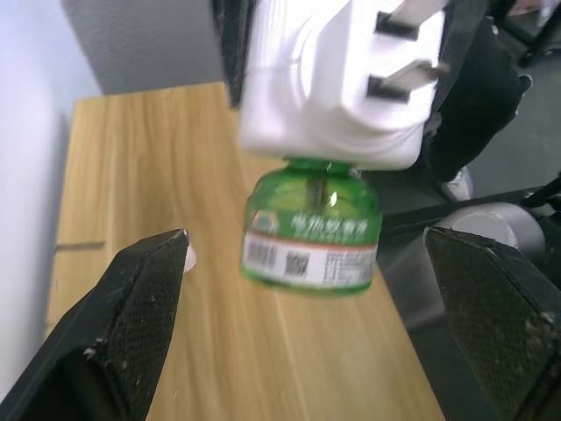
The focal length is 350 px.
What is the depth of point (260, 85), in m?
0.091
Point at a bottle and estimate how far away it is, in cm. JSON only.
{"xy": [314, 230], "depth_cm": 9.0}
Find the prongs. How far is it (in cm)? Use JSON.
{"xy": [410, 77], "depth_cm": 7.0}
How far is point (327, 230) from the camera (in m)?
0.090
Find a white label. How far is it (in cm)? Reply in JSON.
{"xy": [312, 260], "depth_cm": 9.0}
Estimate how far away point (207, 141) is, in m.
0.371
